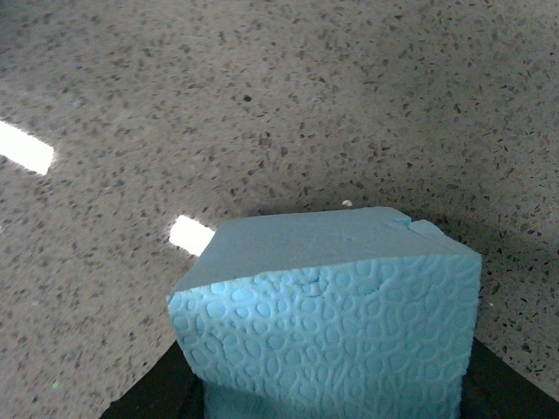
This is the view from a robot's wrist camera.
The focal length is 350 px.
Q: please estimate depth for the point at (331,133)
Give it in metres.
A: 0.127
Q: Identify whichever of the point at (471,303) and the point at (348,149) lies farther from the camera.
A: point at (348,149)
Q: I'm trying to figure out how much farther back the point at (29,149) is than the point at (513,58). Any idea in metres?
A: 0.022
Q: camera to the point at (141,343) distance pls
Give it in metres.
A: 0.143
